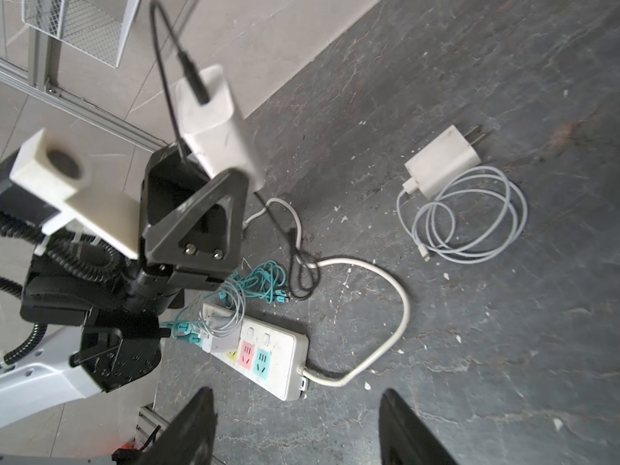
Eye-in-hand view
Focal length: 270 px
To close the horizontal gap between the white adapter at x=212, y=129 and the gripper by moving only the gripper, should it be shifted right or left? left
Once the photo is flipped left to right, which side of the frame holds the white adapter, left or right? right
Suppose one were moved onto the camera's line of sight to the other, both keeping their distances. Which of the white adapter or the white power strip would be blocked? the white power strip
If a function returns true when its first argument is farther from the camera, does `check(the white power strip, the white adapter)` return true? yes
